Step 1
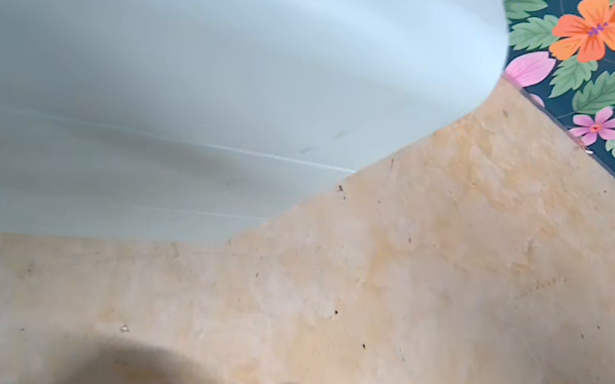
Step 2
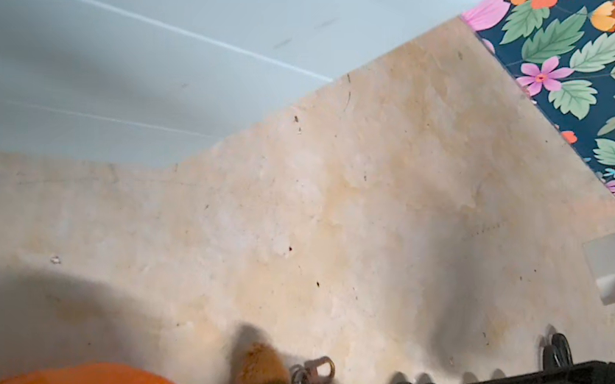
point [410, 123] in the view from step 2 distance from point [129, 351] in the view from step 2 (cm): 25
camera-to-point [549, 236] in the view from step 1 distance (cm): 43
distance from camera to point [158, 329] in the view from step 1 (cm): 21
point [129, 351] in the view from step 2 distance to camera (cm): 20
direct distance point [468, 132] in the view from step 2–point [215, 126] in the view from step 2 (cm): 31
